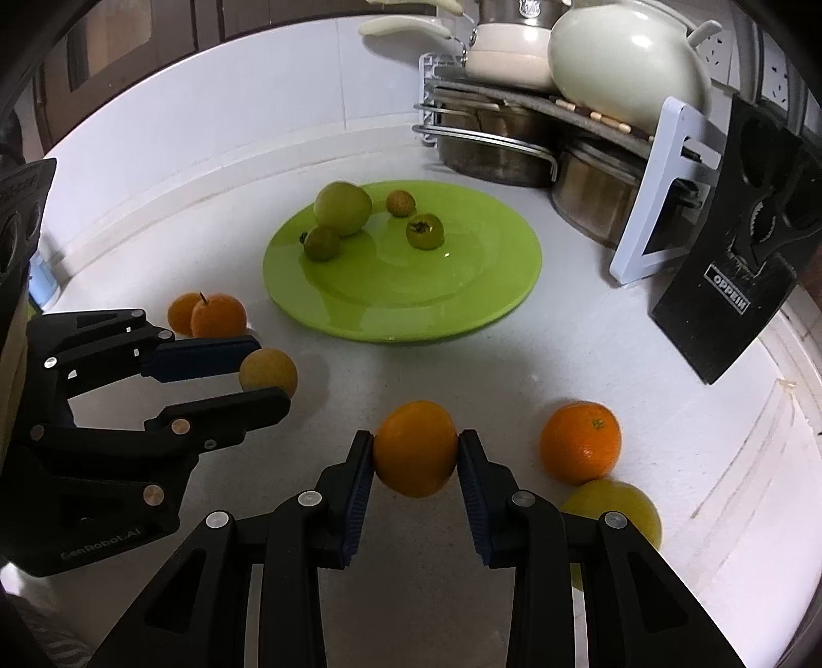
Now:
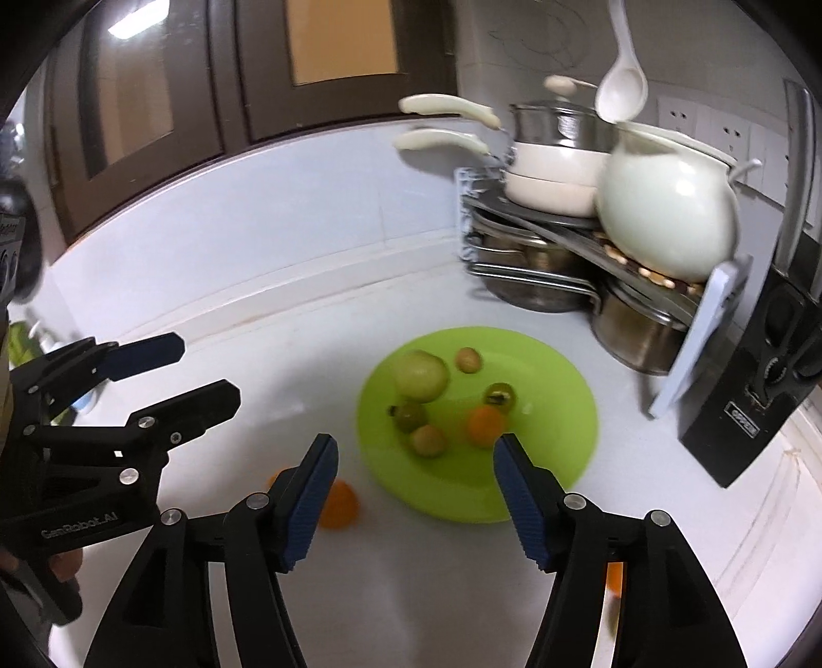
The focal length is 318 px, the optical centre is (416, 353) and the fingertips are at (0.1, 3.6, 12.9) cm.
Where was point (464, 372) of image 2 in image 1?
[394, 214]
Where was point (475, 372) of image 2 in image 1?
[407, 216]
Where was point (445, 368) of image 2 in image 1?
[369, 201]
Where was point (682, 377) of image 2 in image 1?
[644, 221]
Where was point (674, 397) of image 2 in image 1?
[638, 249]
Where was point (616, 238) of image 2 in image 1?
[567, 89]
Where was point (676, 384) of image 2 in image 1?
[638, 230]
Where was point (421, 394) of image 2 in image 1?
[335, 221]
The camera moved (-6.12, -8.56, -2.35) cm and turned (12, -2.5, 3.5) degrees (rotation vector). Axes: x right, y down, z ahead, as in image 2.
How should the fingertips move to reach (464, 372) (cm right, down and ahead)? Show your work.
Same point in image 1: (394, 214)
Lens distortion: too large to triangulate
Depth ≈ 32.1 cm
Right of the camera = (x - centre x) · depth / focal length = (464 - 416) · 32.1 / 318 = 4.8 cm
Down from the camera = (y - centre y) · depth / focal length = (372 - 353) · 32.1 / 318 = 1.9 cm
From the fingertips = (right, down, depth) - fingertips = (4.8, 1.9, 32.1) - (0.1, 3.6, 12.9) = (4.7, -1.7, 19.2) cm
Is that point where the fingertips would close? no
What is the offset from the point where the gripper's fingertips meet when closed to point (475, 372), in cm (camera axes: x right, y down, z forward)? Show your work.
Same point in image 1: (407, 216)
Lens distortion: too large to triangulate
Depth ≈ 32.1 cm
Right of the camera = (x - centre x) · depth / focal length = (475 - 416) · 32.1 / 318 = 6.0 cm
Down from the camera = (y - centre y) · depth / focal length = (372 - 353) · 32.1 / 318 = 1.9 cm
From the fingertips = (right, down, depth) - fingertips = (6.0, 1.9, 32.1) - (0.1, 3.6, 12.9) = (5.9, -1.7, 19.2) cm
Is that point where the fingertips would close? no
